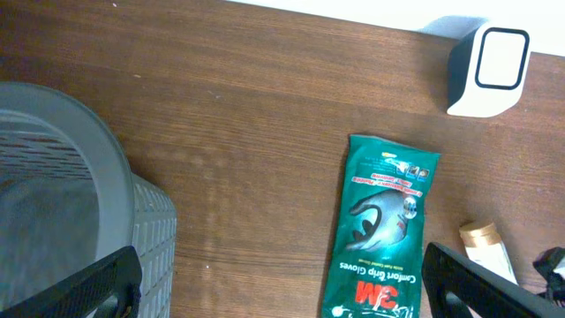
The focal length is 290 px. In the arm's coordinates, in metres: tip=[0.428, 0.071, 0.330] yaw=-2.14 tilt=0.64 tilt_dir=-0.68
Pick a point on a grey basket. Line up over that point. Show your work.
Grey basket: pixel (71, 222)
Spot straight below the gripper: (262, 223)
Error right in the picture: about -0.263 m
Error up in the picture: about -0.001 m
Picture right, in the arm's axes = (cos(yaw), sin(yaw)) = (cos(-2.14), sin(-2.14)) = (-0.539, -0.842)
Picture up, in the arm's axes = (-sin(yaw), cos(yaw)) = (0.842, -0.539)
Move = error right * picture right + error up * picture up = -0.263 * (-0.539, -0.842) + (-0.001) * (0.842, -0.539) = (0.141, 0.222) m
Goal = tip + move = (0.428, 0.071) + (0.141, 0.222) = (0.569, 0.293) m
Distance to move = sqrt(0.141^2 + 0.222^2) = 0.263 m
Lined up before the move (within 0.02 m)? 0.263 >= 0.02, so no
